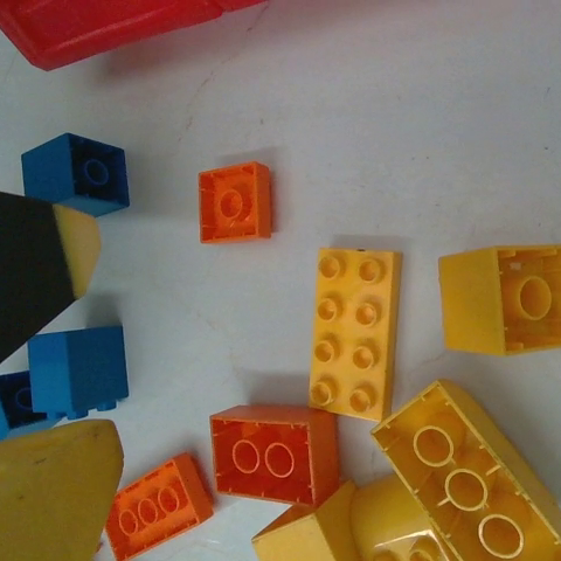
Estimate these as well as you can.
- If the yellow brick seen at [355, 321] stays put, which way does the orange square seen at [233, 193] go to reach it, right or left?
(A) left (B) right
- B
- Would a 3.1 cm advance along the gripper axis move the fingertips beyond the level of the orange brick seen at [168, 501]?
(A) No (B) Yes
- A
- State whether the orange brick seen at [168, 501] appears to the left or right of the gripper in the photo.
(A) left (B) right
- A
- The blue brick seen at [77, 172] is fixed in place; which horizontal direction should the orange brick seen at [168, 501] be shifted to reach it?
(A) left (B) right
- A
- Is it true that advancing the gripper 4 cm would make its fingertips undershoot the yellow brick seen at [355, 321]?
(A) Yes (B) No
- A
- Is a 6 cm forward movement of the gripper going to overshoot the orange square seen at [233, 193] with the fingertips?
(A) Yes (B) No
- B
